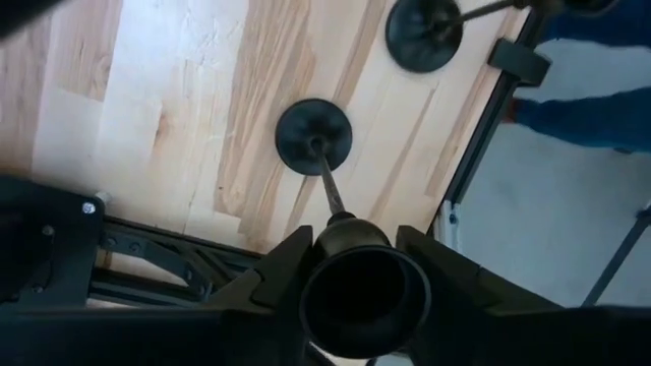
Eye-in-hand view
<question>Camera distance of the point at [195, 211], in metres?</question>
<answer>Roughly 0.310 m</answer>
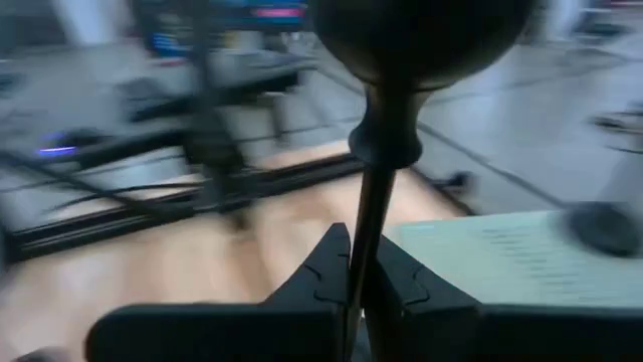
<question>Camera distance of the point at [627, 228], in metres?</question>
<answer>Roughly 0.275 m</answer>
